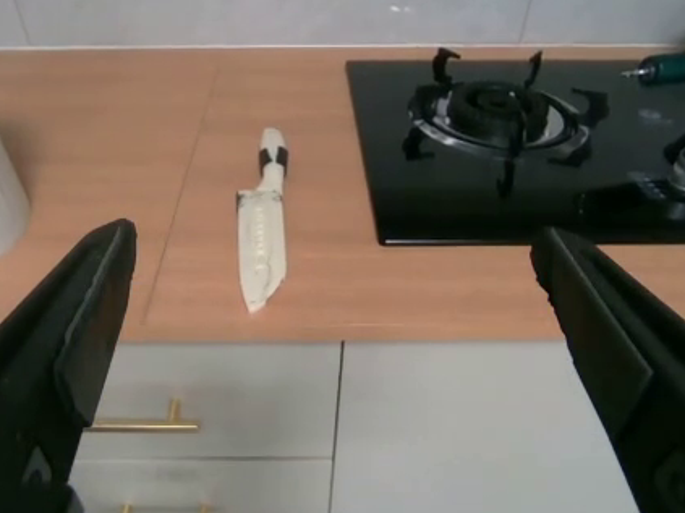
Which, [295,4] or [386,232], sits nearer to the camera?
[386,232]

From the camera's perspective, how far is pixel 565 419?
528 mm

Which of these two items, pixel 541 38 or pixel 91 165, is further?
pixel 541 38

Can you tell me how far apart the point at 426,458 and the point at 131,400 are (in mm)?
320

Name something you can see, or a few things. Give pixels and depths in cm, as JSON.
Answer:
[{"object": "knife", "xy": [264, 241], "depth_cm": 44.4}]

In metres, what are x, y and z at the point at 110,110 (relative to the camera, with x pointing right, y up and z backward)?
(-0.290, 0.183, -0.637)

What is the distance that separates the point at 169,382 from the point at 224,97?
1.278 feet

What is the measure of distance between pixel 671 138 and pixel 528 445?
0.384 m

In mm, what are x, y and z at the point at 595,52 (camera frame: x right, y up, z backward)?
(385, 312, -831)

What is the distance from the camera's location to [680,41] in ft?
2.828

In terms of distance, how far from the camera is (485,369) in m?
0.451

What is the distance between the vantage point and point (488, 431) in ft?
1.776

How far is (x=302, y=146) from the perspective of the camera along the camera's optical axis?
1.924 ft

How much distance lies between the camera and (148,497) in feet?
2.035

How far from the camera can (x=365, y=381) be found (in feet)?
1.511

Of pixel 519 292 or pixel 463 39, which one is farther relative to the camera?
pixel 463 39

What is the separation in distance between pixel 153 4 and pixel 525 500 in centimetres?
86.7

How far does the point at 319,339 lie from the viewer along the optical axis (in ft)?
1.304
